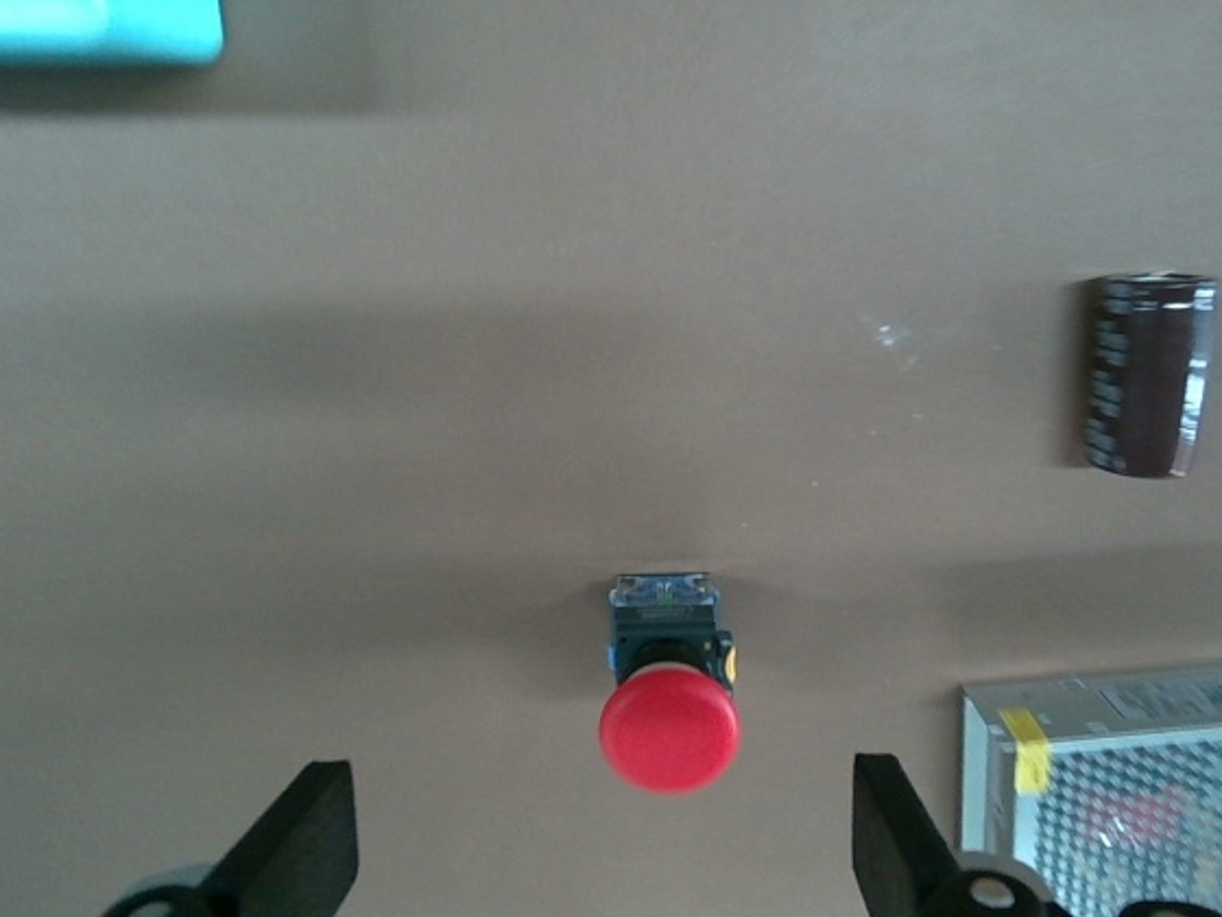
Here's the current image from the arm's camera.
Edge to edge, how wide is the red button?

0.037 meters

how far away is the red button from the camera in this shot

0.229 meters

